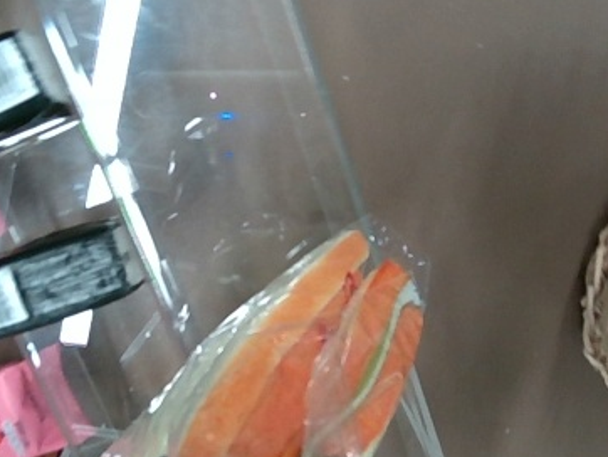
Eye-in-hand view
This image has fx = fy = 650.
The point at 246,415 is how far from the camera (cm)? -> The point at 246,415 sits about 14.3 cm away.
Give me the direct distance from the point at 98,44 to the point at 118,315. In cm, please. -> The distance is about 20.6 cm.
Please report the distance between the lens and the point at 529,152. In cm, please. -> That's 37.4 cm.
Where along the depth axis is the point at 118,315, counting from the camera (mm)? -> The camera is 378 mm from the point at 118,315.
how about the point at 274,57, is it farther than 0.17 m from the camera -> yes
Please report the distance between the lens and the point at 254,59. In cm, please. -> Maybe 21.6 cm.
